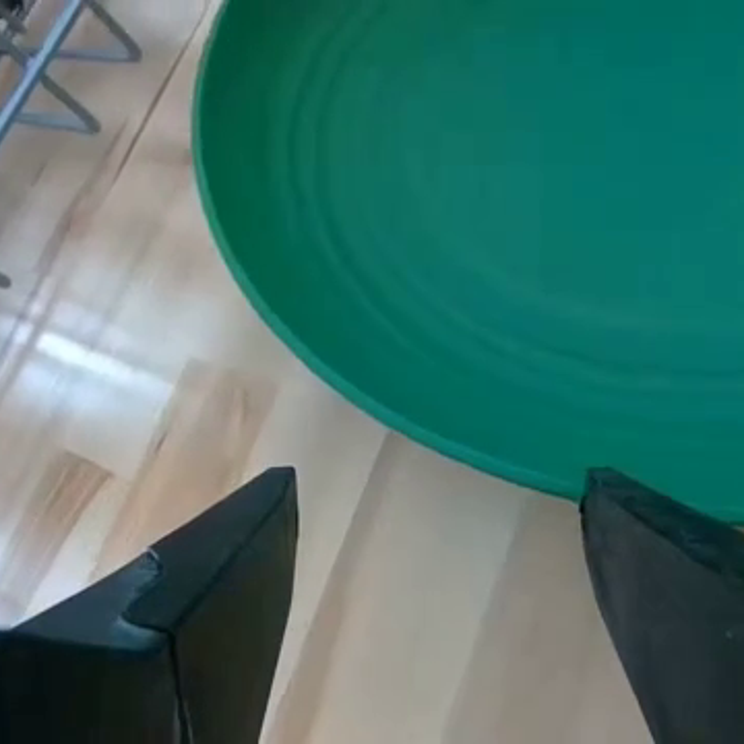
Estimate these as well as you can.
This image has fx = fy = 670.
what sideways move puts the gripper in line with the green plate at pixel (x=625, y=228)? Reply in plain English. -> Approximately 5.6 centimetres to the right.
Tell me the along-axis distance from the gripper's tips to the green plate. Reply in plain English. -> 8.9 centimetres more.
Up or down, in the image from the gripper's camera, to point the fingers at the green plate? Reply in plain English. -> Camera frame says up.
